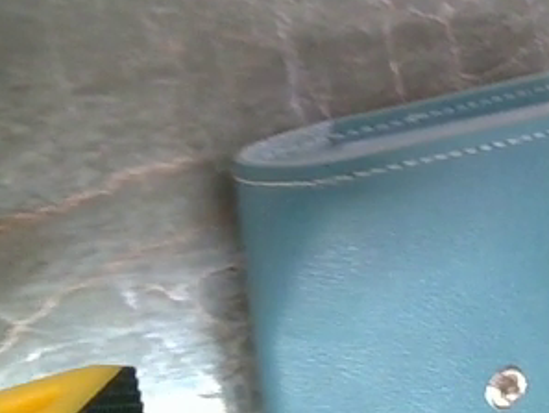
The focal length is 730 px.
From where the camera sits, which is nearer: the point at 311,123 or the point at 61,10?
the point at 61,10

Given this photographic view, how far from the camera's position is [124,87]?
119 mm

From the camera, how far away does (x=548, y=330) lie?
0.453 feet

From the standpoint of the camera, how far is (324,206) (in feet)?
0.381

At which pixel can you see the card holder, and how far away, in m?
(433,336), 0.128 m

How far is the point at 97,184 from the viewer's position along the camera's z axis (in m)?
0.121

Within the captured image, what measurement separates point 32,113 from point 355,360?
65 millimetres

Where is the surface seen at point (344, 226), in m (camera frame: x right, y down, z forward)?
(0.011, 0.003, 0.118)

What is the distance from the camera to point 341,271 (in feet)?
0.393

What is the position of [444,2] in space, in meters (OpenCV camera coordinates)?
(0.033, -0.040, 0.138)

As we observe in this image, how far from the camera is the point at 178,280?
131mm

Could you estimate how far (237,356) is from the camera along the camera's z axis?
139mm

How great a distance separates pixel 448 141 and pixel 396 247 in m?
0.020

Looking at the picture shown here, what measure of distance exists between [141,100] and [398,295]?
53 mm

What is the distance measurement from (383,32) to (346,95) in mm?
14

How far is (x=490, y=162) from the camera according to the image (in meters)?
0.123
